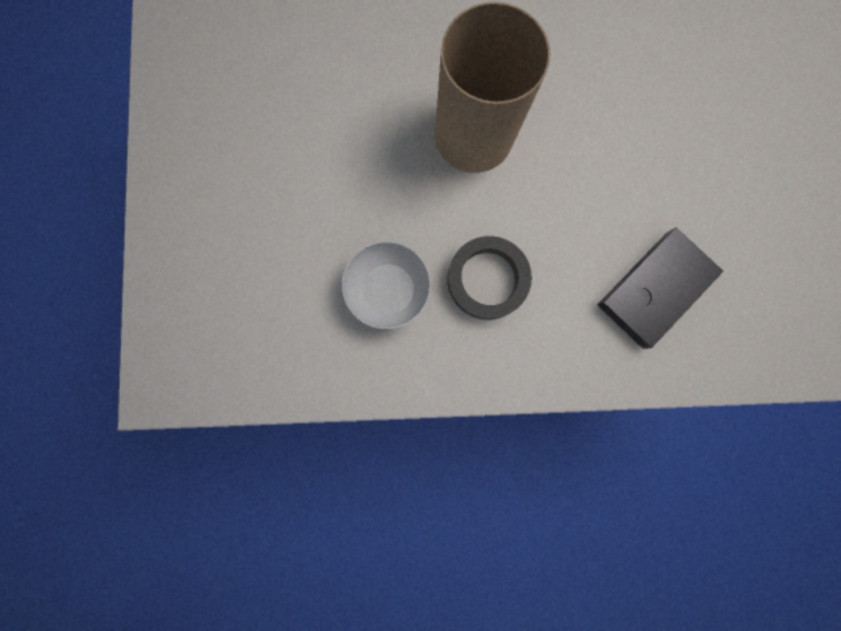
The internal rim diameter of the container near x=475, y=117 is 11.0 cm.
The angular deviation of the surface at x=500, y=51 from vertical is 0°.
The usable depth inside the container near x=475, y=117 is 16.7 cm.
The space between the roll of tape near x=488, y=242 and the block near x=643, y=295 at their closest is 9.8 cm.
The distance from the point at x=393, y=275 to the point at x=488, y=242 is 13.5 cm.
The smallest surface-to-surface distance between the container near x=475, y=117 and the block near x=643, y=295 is 23.3 cm.
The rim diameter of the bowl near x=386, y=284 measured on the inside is 11.0 cm.
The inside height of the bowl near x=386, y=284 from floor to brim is 3.6 cm.
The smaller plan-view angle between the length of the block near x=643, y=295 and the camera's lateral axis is 45°.
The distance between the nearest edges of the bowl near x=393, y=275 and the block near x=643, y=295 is 23.1 cm.
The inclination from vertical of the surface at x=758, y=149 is 90°.
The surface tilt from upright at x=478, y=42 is 0°.
